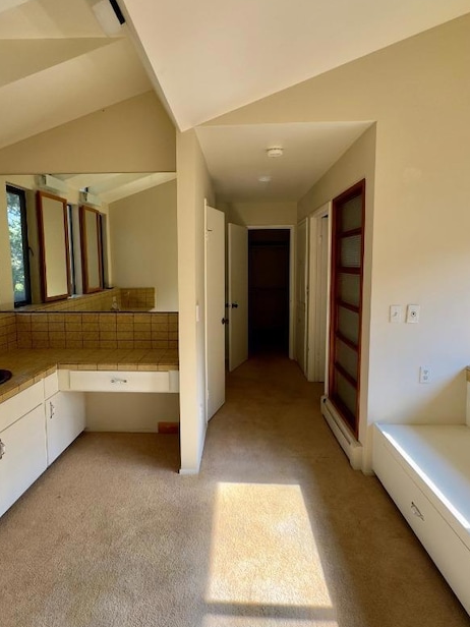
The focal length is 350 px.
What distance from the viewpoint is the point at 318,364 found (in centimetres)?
428

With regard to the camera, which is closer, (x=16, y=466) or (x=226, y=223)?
(x=16, y=466)

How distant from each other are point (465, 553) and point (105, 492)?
193 centimetres

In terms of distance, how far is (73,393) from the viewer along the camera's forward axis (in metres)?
2.73

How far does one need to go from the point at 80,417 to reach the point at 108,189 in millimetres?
1909

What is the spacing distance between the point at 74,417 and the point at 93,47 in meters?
2.53

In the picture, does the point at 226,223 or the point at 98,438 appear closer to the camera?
the point at 98,438

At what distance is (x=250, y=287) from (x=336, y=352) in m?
3.26

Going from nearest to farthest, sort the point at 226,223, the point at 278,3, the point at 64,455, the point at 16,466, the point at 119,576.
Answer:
1. the point at 278,3
2. the point at 119,576
3. the point at 16,466
4. the point at 64,455
5. the point at 226,223

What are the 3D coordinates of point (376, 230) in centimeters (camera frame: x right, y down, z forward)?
(88, -53, 217)

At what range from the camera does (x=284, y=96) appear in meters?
2.03

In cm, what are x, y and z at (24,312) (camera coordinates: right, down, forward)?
(-171, -2, 277)

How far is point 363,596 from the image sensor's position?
1599 mm

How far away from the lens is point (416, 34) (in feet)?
6.42

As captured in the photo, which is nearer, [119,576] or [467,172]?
[119,576]

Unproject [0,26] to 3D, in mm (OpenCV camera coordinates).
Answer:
(-1215, -1488, 1668)

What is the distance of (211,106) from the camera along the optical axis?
6.30ft

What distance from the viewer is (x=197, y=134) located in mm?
2208

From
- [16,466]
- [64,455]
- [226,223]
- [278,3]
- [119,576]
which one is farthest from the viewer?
[226,223]

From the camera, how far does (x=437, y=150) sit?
209 centimetres

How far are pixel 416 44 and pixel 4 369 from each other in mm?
3231

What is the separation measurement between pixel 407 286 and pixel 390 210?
0.49 m

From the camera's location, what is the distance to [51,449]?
7.91ft
